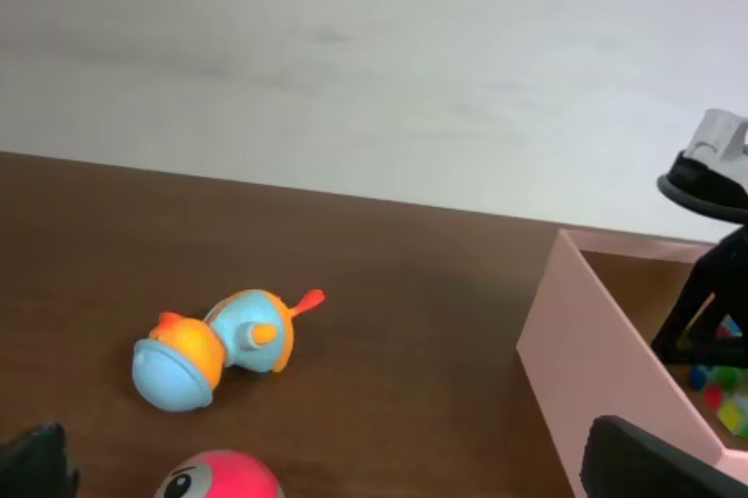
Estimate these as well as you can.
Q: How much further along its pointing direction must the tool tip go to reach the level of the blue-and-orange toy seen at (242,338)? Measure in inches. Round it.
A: 8 inches
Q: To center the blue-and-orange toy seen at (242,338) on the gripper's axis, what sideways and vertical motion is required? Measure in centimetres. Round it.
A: left by 6 centimetres and down by 12 centimetres
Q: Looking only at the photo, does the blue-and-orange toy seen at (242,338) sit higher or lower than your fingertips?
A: higher
